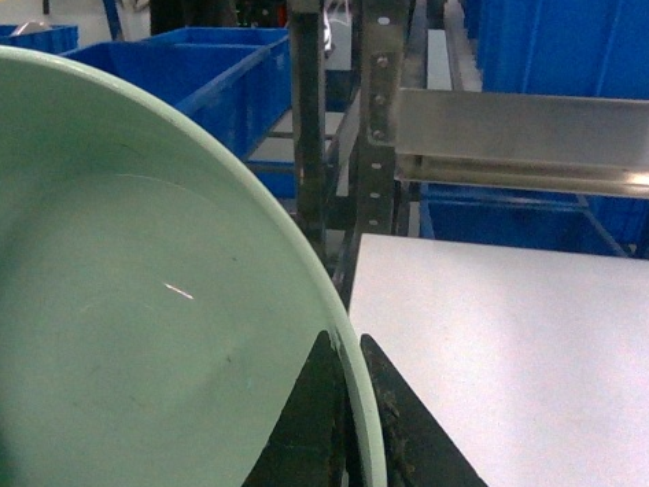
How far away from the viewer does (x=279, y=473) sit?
2.62 inches

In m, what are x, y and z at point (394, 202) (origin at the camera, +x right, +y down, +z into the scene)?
(0.099, -0.059, 0.789)

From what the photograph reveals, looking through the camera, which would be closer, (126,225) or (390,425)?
(390,425)

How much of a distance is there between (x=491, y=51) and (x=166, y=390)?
1.712 ft

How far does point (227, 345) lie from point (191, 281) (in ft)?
0.050

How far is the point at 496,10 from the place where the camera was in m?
0.525

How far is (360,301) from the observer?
584mm

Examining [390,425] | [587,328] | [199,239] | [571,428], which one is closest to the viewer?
[390,425]

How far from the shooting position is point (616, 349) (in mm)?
539

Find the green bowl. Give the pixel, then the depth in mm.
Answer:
[80, 324], 122 mm

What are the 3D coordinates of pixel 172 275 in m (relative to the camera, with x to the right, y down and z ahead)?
(-0.032, 0.007, 0.115)

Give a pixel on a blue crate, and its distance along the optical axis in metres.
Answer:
(593,7), 0.497 metres

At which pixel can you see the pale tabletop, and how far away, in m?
(546, 380), 0.509 m

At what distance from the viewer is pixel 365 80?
685mm

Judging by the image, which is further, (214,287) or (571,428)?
(571,428)

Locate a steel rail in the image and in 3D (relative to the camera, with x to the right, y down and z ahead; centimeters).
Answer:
(557, 144), at (23.0, -9.9, 55.3)

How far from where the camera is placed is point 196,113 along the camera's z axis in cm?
73.1

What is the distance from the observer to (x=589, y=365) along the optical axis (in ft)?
1.715

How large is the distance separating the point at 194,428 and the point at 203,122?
0.686 meters

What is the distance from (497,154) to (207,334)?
51.1 cm

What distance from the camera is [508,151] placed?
0.568m
